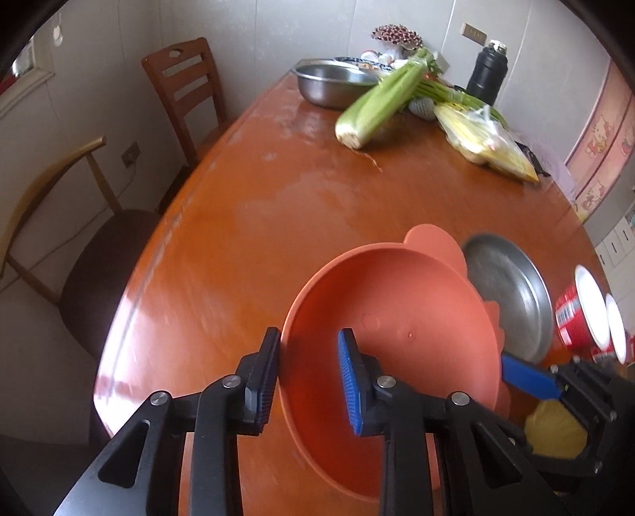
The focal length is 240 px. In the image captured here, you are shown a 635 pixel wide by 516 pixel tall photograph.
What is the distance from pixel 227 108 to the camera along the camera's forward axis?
37.56 inches

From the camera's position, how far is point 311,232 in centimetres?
21.0

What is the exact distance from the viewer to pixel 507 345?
16.3cm

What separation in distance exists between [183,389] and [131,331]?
0.214 ft

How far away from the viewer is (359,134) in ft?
0.864

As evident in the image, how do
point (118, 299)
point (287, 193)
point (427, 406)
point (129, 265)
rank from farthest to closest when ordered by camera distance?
point (129, 265), point (118, 299), point (287, 193), point (427, 406)

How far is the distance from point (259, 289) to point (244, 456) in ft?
0.391

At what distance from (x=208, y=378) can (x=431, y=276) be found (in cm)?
15.5

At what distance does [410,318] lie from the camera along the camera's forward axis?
0.140 metres

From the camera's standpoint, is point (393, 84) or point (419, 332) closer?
point (419, 332)

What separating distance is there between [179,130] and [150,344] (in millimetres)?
863

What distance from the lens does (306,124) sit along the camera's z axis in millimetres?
325

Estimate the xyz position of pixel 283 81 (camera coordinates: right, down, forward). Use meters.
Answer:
(-0.070, -0.457, 0.458)

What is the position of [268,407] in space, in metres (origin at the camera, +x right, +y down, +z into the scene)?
(-0.016, 0.049, 0.078)

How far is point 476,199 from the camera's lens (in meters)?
0.269

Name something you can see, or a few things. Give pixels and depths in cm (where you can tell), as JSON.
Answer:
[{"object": "worktop", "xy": [278, 207], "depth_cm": 22.3}, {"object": "orange bowl", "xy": [397, 349], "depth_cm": 13.6}, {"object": "yellow dish", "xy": [555, 433]}]

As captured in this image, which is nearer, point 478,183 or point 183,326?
point 183,326

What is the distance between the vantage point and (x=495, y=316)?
0.417 feet
